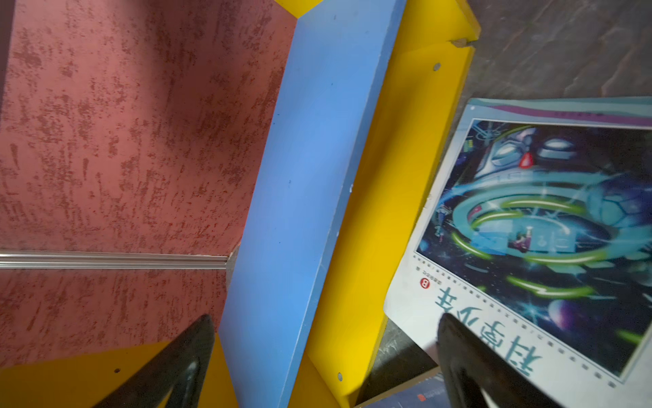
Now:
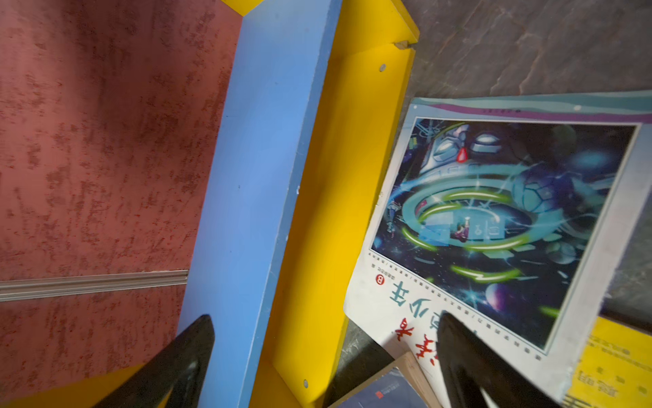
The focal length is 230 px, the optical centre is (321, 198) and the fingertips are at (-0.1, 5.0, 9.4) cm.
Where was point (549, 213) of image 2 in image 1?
[634, 229]
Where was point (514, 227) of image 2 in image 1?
[588, 241]
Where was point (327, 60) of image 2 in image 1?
[387, 61]
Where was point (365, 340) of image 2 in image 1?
[404, 343]
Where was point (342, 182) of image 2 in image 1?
[385, 182]
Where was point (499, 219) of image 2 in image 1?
[569, 231]
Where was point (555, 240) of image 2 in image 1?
[641, 259]
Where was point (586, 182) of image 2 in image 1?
out of view
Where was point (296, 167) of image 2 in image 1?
[351, 166]
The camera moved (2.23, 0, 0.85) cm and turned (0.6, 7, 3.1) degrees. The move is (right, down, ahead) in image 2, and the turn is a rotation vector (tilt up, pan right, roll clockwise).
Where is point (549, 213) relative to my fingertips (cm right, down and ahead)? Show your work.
In image 1: (634, 229)
Lens distortion: small
Without the rotation = (634, 229) rotated by (-0.6, -7, -3.1) degrees = (566, 213)
Parallax in x = 566 - 549 = 17 px
Pixels from centre = 566 - 321 = 245 px
Depth = (focal length * move right - pixels from centre * move ahead) / parallax = (230 * 2.23 - 245 * 0.85) / 17 = (512.9 - 208.25) / 17 = 304.65 / 17 = 17.9 cm
Right of the camera = (x - centre x) * depth / focal length = (549 - 321) * 17.9 / 230 = 17.7 cm
Down from the camera = (y - centre y) * depth / focal length = (213 - 198) * 17.9 / 230 = 1.2 cm
Offset = (right, down, depth) - fingertips = (17.7, 1.2, 17.9) - (-0.1, 5.0, 9.4) = (17.8, -3.8, 8.5) cm
Is that point where the fingertips would close? no
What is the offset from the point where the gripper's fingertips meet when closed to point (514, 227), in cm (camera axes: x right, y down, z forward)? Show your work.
In image 1: (588, 241)
Lens distortion: small
Without the rotation = (588, 241) rotated by (-0.6, -7, -3.1) degrees = (532, 226)
Parallax in x = 532 - 514 = 18 px
Pixels from centre = 532 - 321 = 211 px
Depth = (focal length * move right - pixels from centre * move ahead) / parallax = (230 * 2.23 - 211 * 0.85) / 18 = (512.9 - 179.35) / 18 = 333.55 / 18 = 18.5 cm
Right of the camera: about 15.6 cm
Down from the camera: about 2.2 cm
Offset = (right, down, depth) - fingertips = (15.6, 2.2, 18.5) - (-0.1, 5.0, 9.4) = (15.7, -2.8, 9.1) cm
Is that point where the fingertips would close? no
